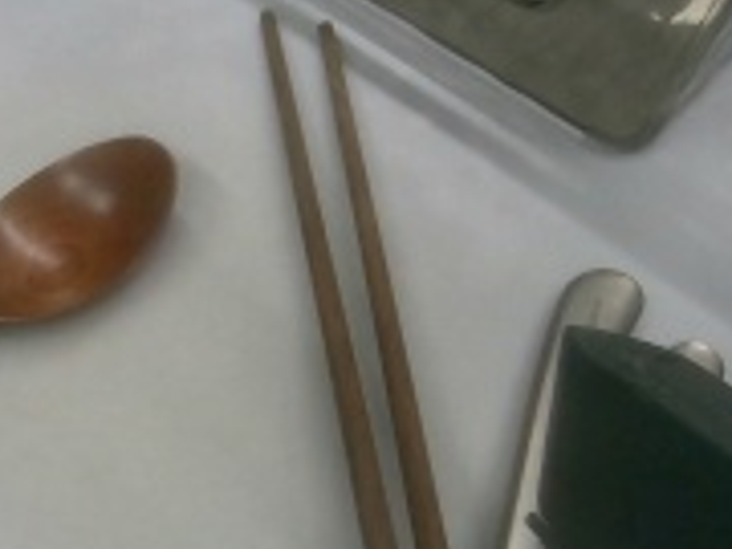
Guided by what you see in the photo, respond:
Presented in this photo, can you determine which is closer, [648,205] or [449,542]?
[449,542]

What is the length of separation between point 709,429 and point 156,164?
16.5 centimetres

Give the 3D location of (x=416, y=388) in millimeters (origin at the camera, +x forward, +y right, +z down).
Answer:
(219, 11, 28)

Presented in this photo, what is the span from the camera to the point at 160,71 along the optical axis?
0.261m

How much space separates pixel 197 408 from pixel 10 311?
5.2 cm

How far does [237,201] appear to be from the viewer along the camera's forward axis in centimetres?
24.1

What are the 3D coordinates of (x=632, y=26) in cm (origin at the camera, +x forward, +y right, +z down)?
(22.2, 5.9, -5.6)

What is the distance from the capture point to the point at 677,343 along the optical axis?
0.231 meters

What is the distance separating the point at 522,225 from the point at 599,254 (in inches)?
0.79

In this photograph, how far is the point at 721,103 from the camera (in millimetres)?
268

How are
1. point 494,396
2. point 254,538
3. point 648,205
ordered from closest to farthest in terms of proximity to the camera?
point 254,538 < point 494,396 < point 648,205

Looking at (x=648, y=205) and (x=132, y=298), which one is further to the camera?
(x=648, y=205)

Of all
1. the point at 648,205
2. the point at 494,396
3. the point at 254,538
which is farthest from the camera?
the point at 648,205

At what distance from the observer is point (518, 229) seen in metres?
0.244

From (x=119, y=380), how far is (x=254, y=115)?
3.48 inches

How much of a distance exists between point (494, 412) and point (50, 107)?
0.495 ft

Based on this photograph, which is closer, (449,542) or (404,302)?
(449,542)

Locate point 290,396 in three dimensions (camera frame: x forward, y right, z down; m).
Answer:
(0.215, -0.019, 0.030)

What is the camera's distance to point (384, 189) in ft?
0.808

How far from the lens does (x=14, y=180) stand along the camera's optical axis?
0.239 meters

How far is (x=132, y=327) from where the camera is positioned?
0.220 meters

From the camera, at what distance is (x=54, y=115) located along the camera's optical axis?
0.823ft

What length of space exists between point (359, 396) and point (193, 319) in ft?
0.156
